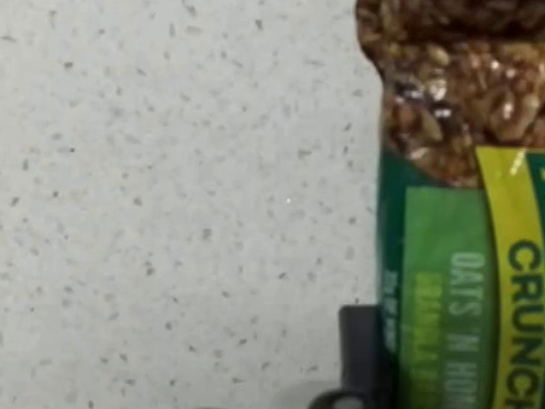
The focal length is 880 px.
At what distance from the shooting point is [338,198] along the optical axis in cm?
24.9

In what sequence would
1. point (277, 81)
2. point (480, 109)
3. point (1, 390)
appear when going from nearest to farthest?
point (480, 109), point (277, 81), point (1, 390)

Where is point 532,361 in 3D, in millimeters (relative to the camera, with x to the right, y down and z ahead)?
(41, 25, 135)

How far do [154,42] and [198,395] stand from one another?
10.3 cm

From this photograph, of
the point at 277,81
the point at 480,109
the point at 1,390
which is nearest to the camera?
the point at 480,109

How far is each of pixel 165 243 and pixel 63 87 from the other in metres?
0.053

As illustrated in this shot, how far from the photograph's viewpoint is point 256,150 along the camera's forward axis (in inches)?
9.88

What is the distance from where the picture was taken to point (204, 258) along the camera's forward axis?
257 mm

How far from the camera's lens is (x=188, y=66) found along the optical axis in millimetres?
251

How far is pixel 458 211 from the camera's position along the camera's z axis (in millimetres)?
134

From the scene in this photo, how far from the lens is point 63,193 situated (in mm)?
261

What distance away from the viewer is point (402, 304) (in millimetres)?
137

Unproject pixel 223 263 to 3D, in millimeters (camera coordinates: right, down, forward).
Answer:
(-14, 17, 256)

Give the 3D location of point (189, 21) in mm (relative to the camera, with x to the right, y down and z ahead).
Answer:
(-23, -50, 249)

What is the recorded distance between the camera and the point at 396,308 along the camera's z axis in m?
0.138

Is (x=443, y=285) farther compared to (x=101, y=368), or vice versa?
(x=101, y=368)

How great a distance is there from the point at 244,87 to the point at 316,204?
1.51 inches

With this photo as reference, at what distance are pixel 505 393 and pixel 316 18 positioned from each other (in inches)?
5.40

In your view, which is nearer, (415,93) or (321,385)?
(415,93)

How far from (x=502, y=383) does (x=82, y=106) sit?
161 millimetres

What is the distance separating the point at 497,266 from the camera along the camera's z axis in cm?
13.4

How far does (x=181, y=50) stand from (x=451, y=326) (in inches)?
5.55

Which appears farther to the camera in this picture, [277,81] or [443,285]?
[277,81]
